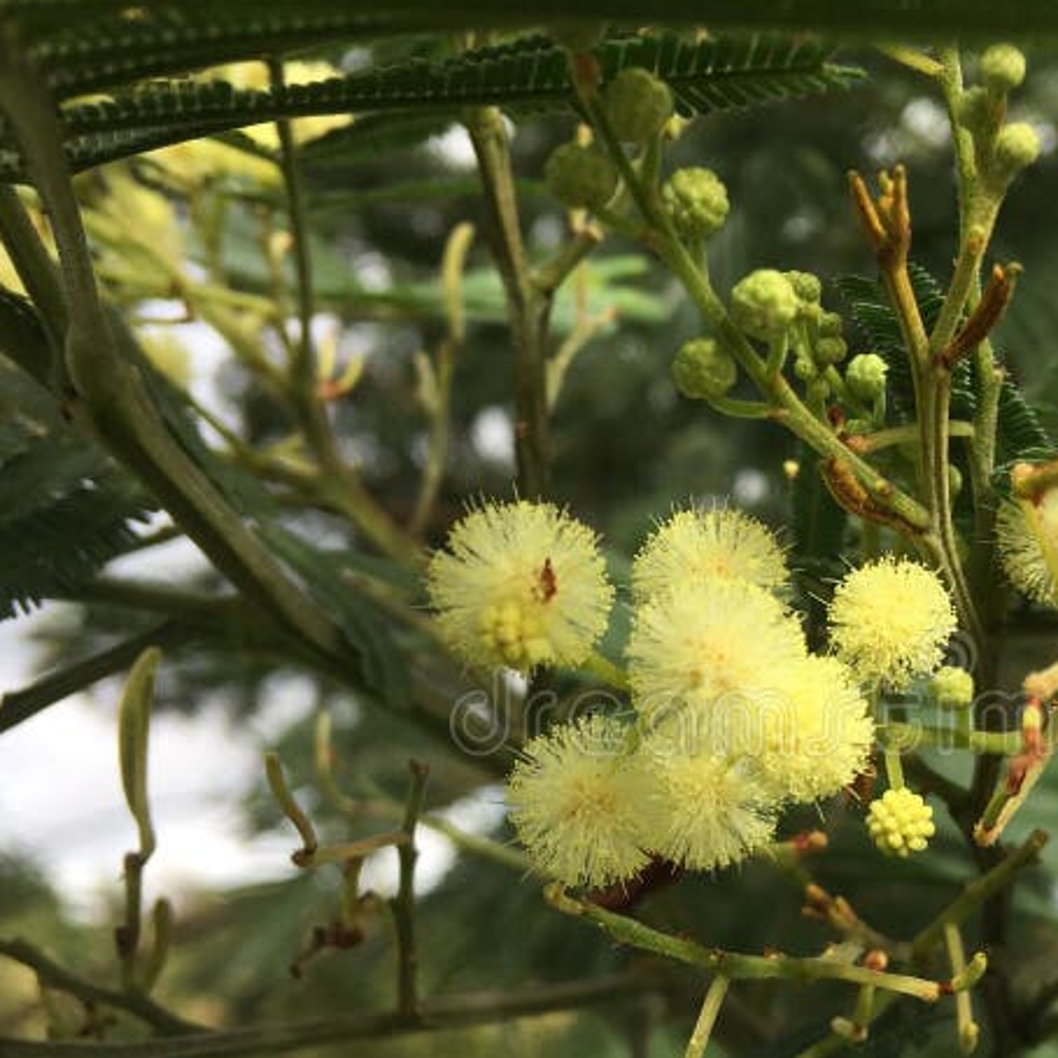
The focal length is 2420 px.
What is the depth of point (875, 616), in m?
0.14
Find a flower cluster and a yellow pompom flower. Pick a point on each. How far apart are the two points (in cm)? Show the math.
Flower cluster: at (683, 683), depth ≈ 13.3 cm
Yellow pompom flower: at (520, 588), depth ≈ 13.4 cm
Difference across the image ≈ 1.1 cm
Depth difference = 13.4 - 13.3 = 0.1 cm
Total distance = √(difference across the image² + depth difference²) = √(1.1² + 0.1²) = 1.1 cm
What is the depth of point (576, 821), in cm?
13.9
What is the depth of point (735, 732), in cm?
13.3
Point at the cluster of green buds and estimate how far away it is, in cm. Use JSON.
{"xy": [993, 117], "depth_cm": 13.1}
